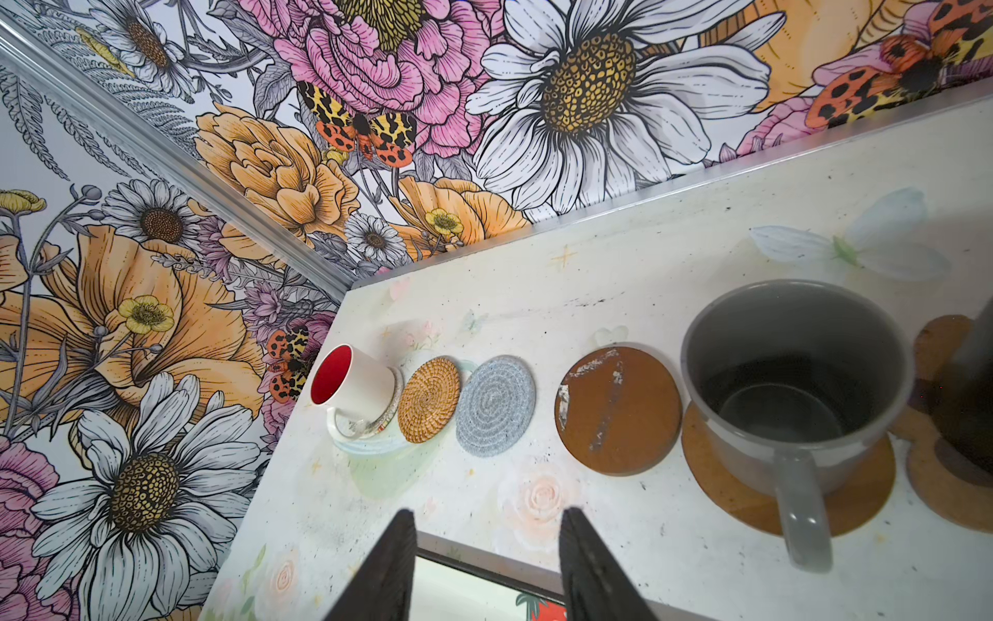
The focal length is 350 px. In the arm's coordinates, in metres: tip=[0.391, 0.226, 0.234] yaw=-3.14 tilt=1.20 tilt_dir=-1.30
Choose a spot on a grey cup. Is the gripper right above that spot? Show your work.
Grey cup: at (798, 360)
Where the gripper would land: (662, 575)
Offset right in the picture ≈ 0.120 m
Offset up in the picture ≈ 0.097 m
Picture right, in the arm's axes = (cos(yaw), sin(yaw)) = (cos(-3.14), sin(-3.14)) = (-1.000, -0.002)
Picture up, in the arm's axes = (-sin(yaw), cos(yaw)) = (0.002, -1.000)
Move = offset right · picture right + offset up · picture up = 0.120 · (-1.000, -0.002) + 0.097 · (0.002, -1.000) = (-0.120, -0.097) m
Goal = tip + move = (0.391, 0.226) + (-0.120, -0.097) = (0.271, 0.129) m
Length of the move = √((-0.120)² + (-0.097)²) = 0.154 m
Lined up (within 0.02 m)? 0.154 ≥ 0.02, so no
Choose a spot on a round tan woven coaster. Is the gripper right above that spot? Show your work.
Round tan woven coaster: at (429, 399)
Where the gripper would land: (662, 575)
Offset right in the picture ≈ -0.231 m
Offset up in the picture ≈ 0.188 m
Picture right, in the arm's axes = (cos(yaw), sin(yaw)) = (cos(-3.14), sin(-3.14)) = (-1.000, -0.002)
Picture up, in the arm's axes = (-sin(yaw), cos(yaw)) = (0.002, -1.000)
Move = offset right · picture right + offset up · picture up = -0.231 · (-1.000, -0.002) + 0.188 · (0.002, -1.000) = (0.231, -0.188) m
Goal = tip + move = (0.391, 0.226) + (0.231, -0.188) = (0.622, 0.038) m
Length of the move = √(0.231² + (-0.188)²) = 0.298 m
Lined up (within 0.02 m)? 0.298 ≥ 0.02, so no
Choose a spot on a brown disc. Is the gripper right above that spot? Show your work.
Brown disc: at (618, 410)
Where the gripper would land: (662, 575)
Offset right in the picture ≈ 0.000 m
Offset up in the picture ≈ 0.112 m
Picture right, in the arm's axes = (cos(yaw), sin(yaw)) = (cos(-3.14), sin(-3.14)) = (-1.000, -0.002)
Picture up, in the arm's axes = (-sin(yaw), cos(yaw)) = (0.002, -1.000)
Move = offset right · picture right + offset up · picture up = 0.000 · (-1.000, -0.002) + 0.112 · (0.002, -1.000) = (0.000, -0.112) m
Goal = tip + move = (0.391, 0.226) + (0.000, -0.112) = (0.391, 0.114) m
Length of the move = √(0.000² + (-0.112)²) = 0.112 m
Lined up (within 0.02 m)? 0.112 ≥ 0.02, so no
